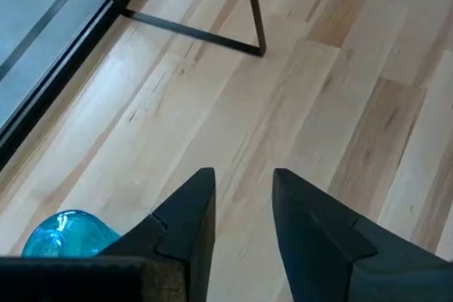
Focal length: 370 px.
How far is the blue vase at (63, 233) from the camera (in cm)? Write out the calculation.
Physical size: about 5.9 cm
Edge pixels: (32, 233), (117, 233)
Size in pixels = 117 - 32 = 85 px
Depth = focal length * physical size / size in pixels = 370 * 5.9 / 85 = 25.7 cm
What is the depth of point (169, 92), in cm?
39.9
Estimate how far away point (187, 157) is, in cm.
35.8
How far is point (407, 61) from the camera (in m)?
0.348
